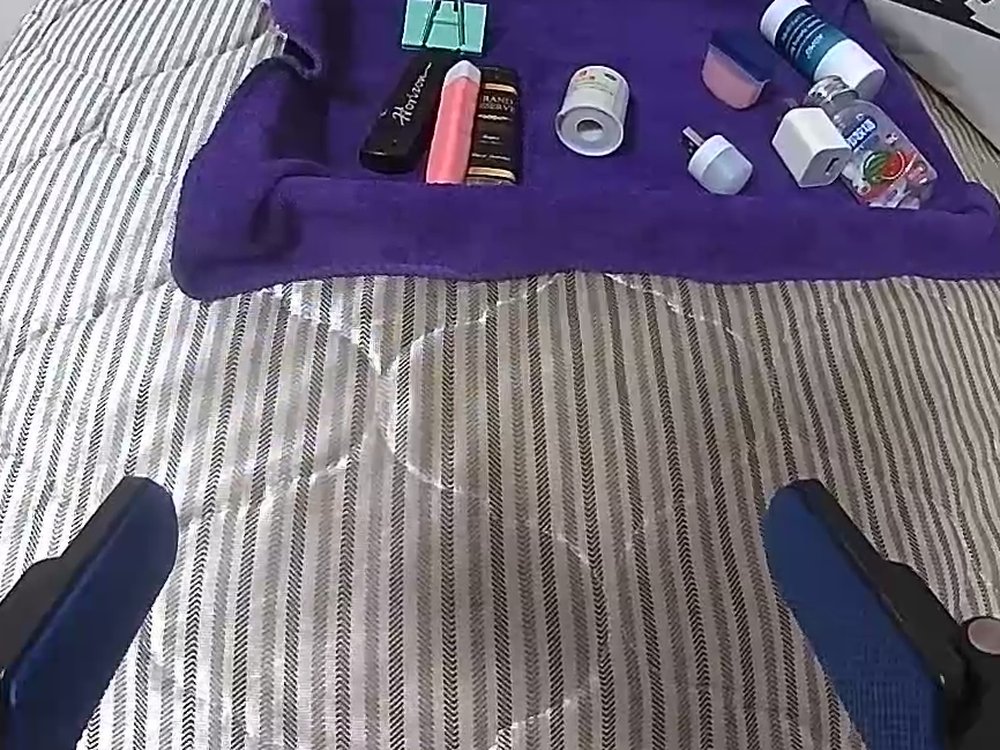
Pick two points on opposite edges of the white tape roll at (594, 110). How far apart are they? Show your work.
Real size ≈ 4.2 cm
Edge pixels: (586, 156), (598, 64)
Size in the image = √((598 - 586)² + (156 - 64)²) = 93 px
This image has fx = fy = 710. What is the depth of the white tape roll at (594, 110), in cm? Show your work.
Distance = focal length · real size / size in the image = 710 · 4.2 / 93 = 32.1 cm
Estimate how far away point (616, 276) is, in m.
0.283
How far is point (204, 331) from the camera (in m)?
0.254
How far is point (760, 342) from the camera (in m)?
0.270
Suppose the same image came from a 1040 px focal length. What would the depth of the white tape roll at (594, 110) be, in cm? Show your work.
Distance = focal length · real size / size in the image = 1040 · 4.2 / 93 = 47.0 cm
